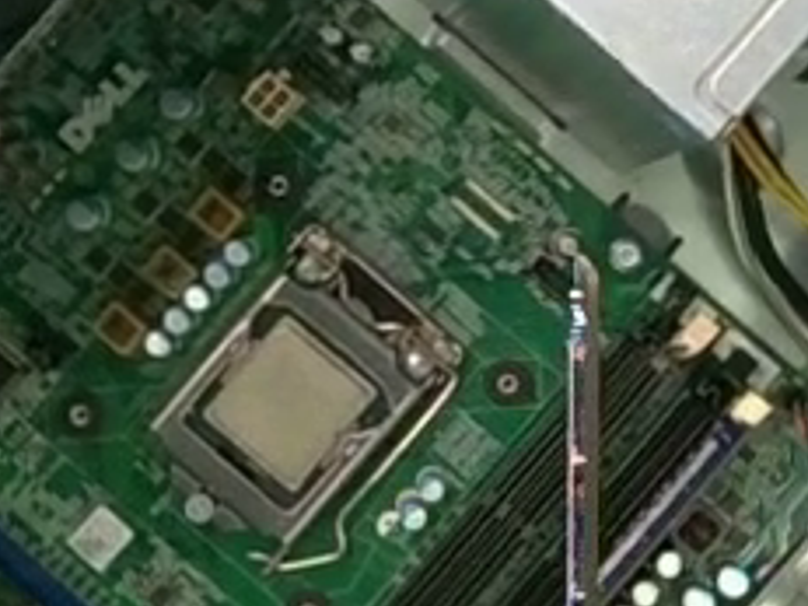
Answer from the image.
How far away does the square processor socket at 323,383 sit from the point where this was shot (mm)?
338
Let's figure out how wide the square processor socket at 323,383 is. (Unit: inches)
2.6
